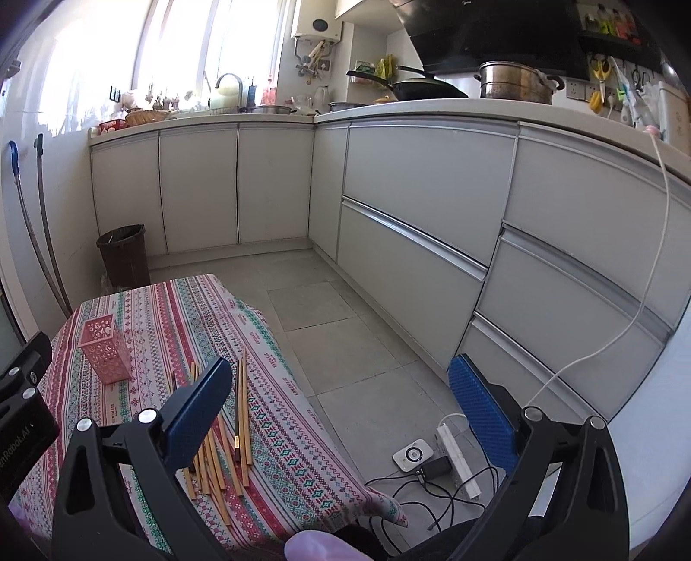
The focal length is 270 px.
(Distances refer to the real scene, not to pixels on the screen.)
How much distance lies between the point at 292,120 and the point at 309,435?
1312 millimetres

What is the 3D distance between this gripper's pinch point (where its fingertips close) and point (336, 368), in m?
0.68

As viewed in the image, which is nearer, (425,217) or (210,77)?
(425,217)

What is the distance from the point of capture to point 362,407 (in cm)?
65.2

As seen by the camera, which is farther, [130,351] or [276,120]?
[276,120]

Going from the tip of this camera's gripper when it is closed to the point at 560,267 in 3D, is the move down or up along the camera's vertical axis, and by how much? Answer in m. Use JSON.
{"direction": "up", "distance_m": 0.068}

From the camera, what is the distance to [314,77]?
1.44 m

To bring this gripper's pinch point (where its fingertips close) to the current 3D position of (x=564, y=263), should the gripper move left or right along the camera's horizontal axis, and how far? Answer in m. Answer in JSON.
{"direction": "right", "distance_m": 0.391}

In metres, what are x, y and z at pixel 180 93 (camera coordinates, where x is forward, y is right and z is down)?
(1.166, -1.058, -1.267)

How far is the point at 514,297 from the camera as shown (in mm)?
458

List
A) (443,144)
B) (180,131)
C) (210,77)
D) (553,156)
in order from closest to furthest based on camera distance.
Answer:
1. (553,156)
2. (443,144)
3. (180,131)
4. (210,77)

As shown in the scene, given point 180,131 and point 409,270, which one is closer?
point 409,270

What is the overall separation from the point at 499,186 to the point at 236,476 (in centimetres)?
65.2

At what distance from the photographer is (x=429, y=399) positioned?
2.232ft

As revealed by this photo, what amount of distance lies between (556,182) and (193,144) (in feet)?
4.38

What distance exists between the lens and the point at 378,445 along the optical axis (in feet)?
1.81

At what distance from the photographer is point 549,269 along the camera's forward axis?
375mm

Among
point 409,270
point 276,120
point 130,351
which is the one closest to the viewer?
point 130,351

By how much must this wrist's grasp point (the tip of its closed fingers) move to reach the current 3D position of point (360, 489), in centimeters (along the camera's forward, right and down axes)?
(12.7, 2.3, 21.3)

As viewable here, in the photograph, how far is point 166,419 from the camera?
62mm

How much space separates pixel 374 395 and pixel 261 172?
1.11 m

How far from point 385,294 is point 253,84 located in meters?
1.61

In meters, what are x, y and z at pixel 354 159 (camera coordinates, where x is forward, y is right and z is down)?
(0.930, 0.051, -0.475)

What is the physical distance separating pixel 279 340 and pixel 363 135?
0.77 metres

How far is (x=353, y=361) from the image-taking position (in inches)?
31.78

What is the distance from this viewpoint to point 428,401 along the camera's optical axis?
0.67m

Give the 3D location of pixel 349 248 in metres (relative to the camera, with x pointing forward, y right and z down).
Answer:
(1.085, 0.034, -0.150)
